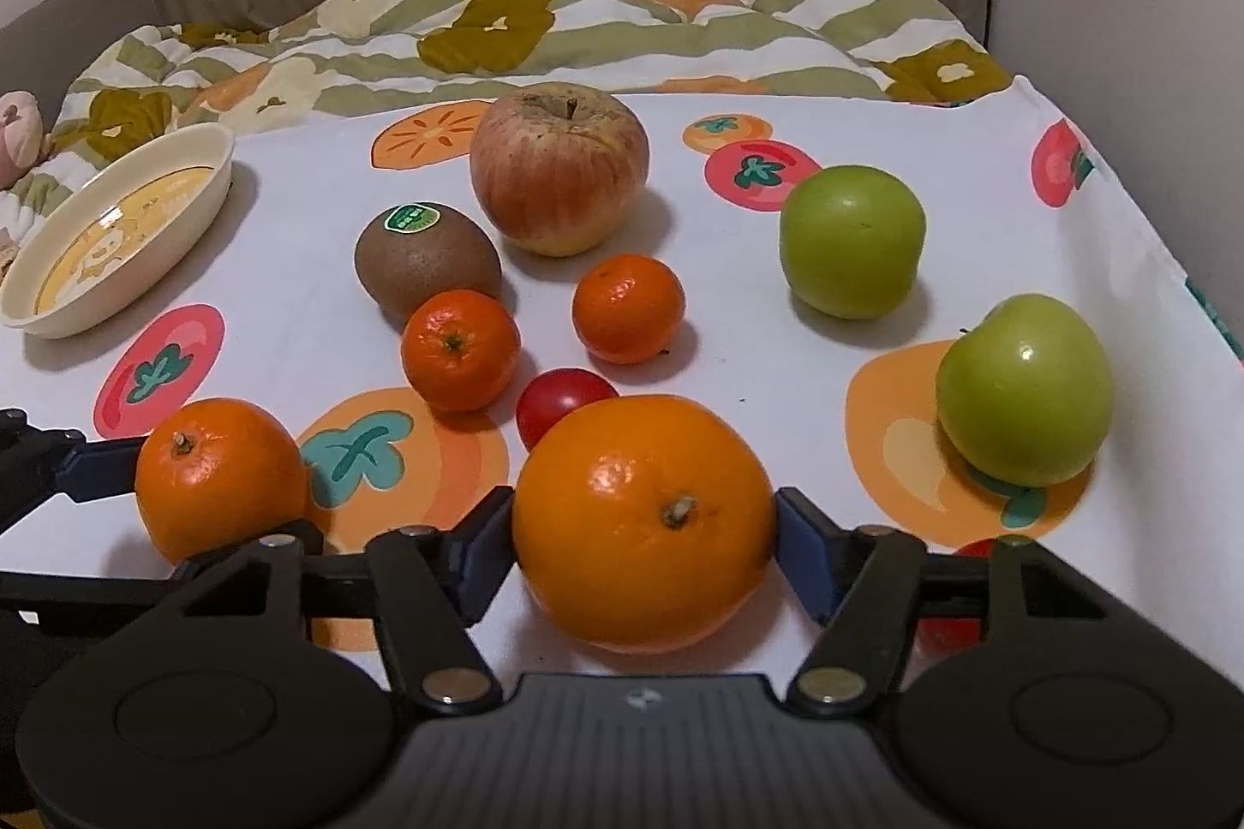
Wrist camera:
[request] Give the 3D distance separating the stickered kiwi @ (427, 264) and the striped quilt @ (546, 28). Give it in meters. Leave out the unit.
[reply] 0.759
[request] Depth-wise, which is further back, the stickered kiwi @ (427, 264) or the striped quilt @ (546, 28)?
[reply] striped quilt
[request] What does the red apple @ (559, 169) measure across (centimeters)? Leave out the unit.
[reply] 6.9
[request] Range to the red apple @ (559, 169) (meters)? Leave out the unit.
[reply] 0.216
